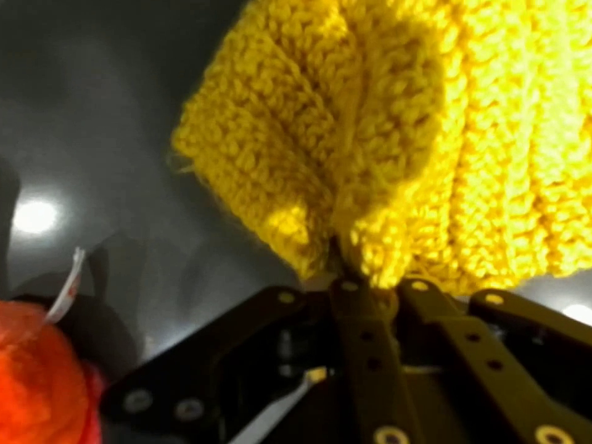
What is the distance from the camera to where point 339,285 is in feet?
0.424

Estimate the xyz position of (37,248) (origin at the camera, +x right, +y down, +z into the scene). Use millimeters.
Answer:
(-114, 12, 196)

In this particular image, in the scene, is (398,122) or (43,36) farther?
(43,36)

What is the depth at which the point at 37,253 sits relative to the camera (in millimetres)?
197

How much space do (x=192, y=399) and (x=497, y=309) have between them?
79 mm

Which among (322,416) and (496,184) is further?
(496,184)

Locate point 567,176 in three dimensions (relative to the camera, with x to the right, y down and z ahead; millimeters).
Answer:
(92, -15, 158)

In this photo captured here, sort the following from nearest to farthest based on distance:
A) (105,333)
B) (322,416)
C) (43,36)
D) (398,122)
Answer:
(322,416) < (398,122) < (43,36) < (105,333)

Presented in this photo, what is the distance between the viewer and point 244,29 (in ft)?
0.502

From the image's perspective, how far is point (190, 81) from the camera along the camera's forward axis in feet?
0.585

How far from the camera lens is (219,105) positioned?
6.22 inches

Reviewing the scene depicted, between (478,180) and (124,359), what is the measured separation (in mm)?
169

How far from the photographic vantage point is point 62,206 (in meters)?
0.192

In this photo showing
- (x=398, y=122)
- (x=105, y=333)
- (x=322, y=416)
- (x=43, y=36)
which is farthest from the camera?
(x=105, y=333)

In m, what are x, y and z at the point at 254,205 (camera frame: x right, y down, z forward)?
(-0.015, -0.006, 0.160)

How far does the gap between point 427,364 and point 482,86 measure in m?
0.085

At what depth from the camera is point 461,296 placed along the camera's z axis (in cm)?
16.7

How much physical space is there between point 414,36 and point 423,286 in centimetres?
7.3

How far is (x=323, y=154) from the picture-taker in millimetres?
155

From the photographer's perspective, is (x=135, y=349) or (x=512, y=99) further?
(x=135, y=349)

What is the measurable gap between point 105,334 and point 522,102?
0.191 metres

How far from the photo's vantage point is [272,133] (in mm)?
157

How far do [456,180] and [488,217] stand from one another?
18 mm
